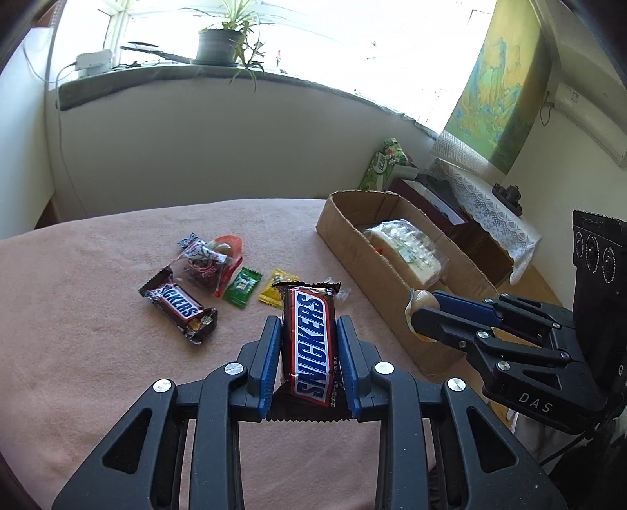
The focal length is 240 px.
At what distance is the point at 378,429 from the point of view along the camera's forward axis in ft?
0.55

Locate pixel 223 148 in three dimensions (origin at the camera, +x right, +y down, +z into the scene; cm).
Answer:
(-25.1, -33.0, 62.2)

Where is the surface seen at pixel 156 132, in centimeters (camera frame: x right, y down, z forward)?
(-40.5, -34.2, 47.6)

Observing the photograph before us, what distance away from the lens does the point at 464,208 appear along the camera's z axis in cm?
101.9

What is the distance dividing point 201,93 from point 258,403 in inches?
26.78

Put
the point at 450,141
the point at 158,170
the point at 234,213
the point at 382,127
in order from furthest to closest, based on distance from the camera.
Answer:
the point at 450,141 > the point at 382,127 > the point at 158,170 > the point at 234,213

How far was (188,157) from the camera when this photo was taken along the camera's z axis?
583mm

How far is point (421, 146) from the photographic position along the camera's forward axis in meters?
0.98

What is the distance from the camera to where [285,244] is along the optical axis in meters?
0.30

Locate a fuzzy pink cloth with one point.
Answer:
(98,314)

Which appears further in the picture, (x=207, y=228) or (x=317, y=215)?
(x=317, y=215)

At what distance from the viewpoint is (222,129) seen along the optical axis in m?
0.58

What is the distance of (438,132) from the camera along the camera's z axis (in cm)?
92.6

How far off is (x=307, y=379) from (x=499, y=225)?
1.18m

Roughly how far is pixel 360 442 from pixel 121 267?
290 millimetres

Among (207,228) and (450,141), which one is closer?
(207,228)

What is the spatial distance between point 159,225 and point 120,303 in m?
0.12

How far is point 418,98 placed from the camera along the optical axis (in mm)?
1568
